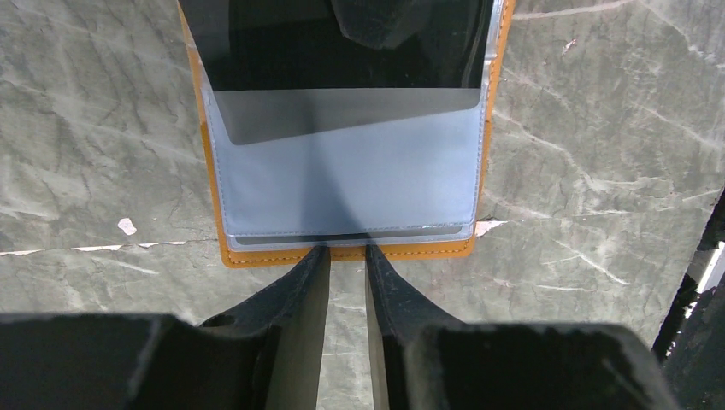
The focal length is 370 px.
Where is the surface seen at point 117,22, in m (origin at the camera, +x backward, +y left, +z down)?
(-0.113, 0.075, -0.057)

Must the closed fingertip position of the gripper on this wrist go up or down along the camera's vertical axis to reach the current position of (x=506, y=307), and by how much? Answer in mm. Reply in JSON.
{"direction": "down", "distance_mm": 32}

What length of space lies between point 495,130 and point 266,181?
88 mm

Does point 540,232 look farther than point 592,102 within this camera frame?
Yes

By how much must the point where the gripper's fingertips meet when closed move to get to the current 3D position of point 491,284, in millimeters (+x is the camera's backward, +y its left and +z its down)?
(-24, -67, 19)

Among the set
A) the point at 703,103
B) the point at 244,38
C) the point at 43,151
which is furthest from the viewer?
the point at 703,103

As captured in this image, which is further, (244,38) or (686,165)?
(686,165)

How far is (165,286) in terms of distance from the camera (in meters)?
0.154

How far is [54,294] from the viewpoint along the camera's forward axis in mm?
150

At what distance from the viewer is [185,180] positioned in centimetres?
13.6

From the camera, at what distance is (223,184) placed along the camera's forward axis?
0.127m

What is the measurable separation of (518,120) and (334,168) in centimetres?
7.3

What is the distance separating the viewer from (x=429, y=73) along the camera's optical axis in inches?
4.57

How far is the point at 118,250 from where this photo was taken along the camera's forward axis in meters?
0.145

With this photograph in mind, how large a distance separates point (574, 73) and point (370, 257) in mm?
101

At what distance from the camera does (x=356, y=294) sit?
16.7 cm

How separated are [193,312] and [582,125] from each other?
18.0 cm

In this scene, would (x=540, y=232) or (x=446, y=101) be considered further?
(x=540, y=232)

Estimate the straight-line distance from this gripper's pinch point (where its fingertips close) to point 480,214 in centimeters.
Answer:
5.9

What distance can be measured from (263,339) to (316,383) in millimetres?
71

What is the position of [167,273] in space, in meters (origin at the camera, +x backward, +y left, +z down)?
(-0.152, 0.080, 0.027)

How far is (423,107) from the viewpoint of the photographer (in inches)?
4.79

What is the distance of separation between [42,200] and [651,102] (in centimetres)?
23.4

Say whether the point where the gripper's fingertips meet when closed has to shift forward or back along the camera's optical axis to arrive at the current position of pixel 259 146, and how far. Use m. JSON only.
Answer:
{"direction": "back", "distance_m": 0.027}

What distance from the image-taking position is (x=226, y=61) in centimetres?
10.8

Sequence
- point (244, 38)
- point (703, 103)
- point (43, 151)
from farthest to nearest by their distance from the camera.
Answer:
point (703, 103) > point (43, 151) > point (244, 38)

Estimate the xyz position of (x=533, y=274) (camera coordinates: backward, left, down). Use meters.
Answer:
(-0.174, -0.081, 0.032)
